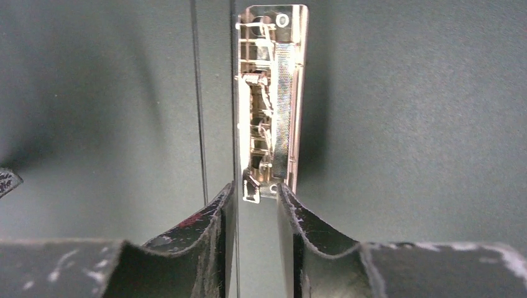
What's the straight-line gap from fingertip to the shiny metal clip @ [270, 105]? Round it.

around 2 inches

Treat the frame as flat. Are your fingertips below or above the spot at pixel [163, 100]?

below

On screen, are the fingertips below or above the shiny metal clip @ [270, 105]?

below

